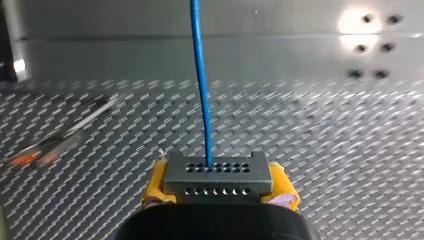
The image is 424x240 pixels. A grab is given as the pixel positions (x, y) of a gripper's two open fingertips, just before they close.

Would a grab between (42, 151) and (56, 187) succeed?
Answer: No

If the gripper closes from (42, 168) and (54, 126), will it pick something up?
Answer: Yes

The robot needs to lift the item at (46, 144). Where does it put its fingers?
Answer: [[43, 131], [50, 162]]

